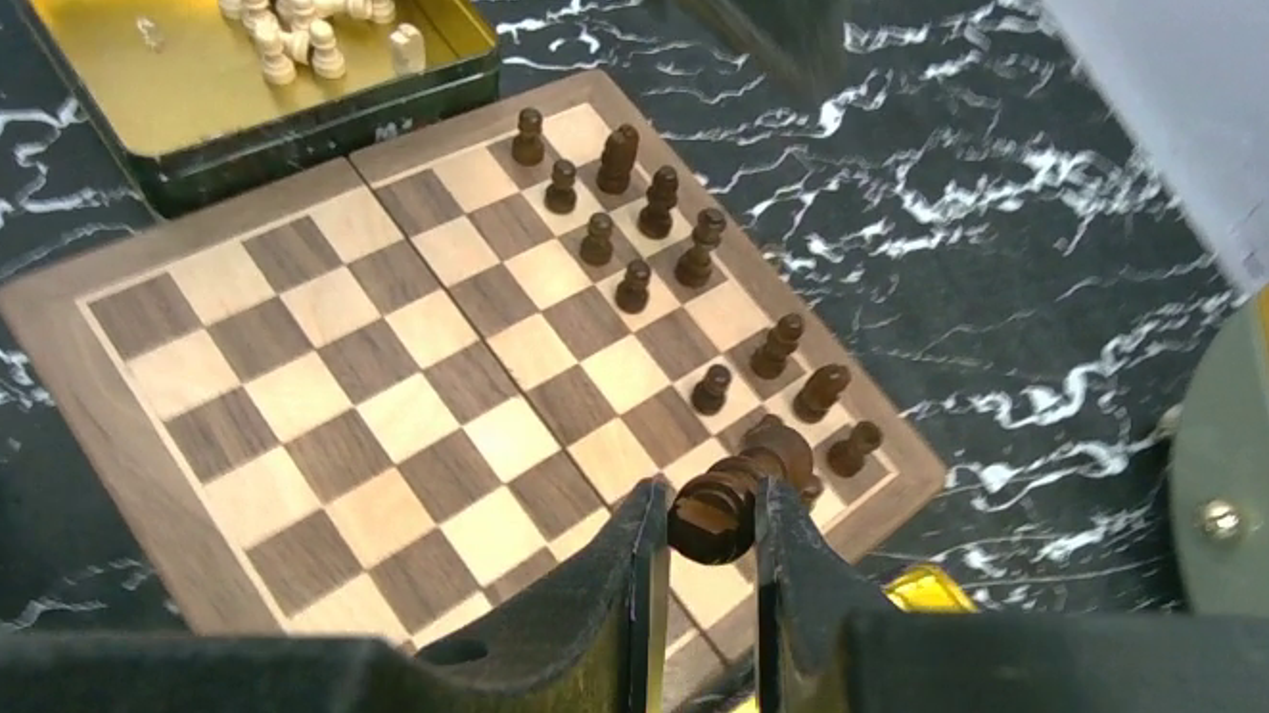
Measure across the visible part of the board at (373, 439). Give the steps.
Real size ≈ 28.9 cm
Edge pixels: (131, 526), (790, 290)
Size in pixels = √((790 - 131)² + (526 - 290)²) = 700 px
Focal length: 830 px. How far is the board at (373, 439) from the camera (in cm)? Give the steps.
Depth = focal length × real size / size in pixels = 830 × 28.9 / 700 = 34.3 cm
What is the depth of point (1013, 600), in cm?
40.7
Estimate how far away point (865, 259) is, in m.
0.475
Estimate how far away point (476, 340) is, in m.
0.361
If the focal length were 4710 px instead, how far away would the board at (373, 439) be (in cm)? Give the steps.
Depth = focal length × real size / size in pixels = 4710 × 28.9 / 700 = 194.5 cm
